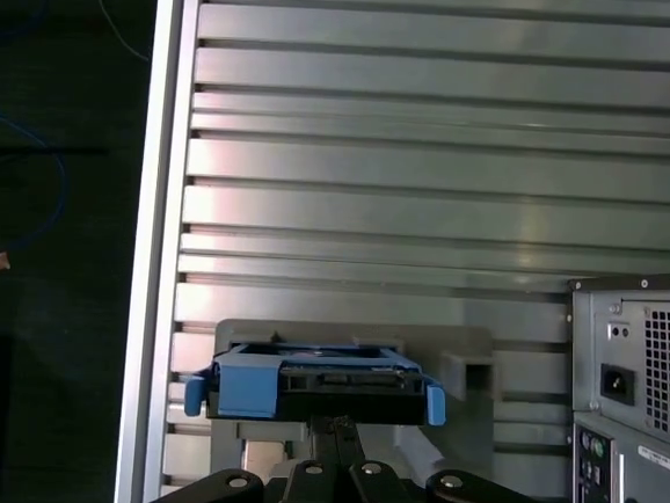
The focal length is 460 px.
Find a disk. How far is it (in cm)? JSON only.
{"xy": [318, 384], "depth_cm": 21.0}
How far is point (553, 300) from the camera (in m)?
0.365
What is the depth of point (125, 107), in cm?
120.7
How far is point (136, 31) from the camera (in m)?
1.229
